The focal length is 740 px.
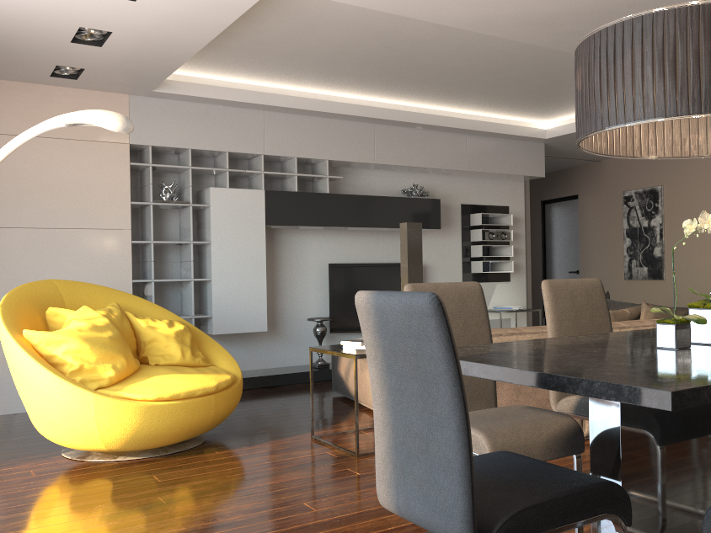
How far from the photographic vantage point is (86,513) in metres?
3.37

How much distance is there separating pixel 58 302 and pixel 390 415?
11.7 feet

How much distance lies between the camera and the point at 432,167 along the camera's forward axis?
776 cm

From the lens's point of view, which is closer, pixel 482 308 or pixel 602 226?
pixel 482 308

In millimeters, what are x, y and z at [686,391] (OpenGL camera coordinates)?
(664, -254, -1419)

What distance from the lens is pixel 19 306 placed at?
445 centimetres

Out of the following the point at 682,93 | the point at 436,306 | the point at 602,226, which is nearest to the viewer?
the point at 436,306

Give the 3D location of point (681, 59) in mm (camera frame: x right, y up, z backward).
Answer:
(873, 559, -1895)

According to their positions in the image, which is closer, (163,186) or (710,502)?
(710,502)

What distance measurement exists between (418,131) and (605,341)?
5.52 metres

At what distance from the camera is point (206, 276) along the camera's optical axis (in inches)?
268

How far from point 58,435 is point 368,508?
1.84 m

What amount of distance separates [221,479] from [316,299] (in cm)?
383

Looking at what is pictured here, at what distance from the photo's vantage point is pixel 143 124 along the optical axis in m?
6.44

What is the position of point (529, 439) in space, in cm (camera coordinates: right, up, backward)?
(57, -57, -240)

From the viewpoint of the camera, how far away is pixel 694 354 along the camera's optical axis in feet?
6.51

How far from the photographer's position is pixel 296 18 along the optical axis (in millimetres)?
4981

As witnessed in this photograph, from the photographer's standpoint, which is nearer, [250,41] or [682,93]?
[682,93]

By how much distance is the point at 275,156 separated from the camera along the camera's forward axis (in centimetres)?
700

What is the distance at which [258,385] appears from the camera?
674 cm

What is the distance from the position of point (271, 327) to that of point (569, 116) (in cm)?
389

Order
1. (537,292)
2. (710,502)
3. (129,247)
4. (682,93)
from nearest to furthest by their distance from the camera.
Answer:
1. (682,93)
2. (710,502)
3. (129,247)
4. (537,292)

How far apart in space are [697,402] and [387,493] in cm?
78
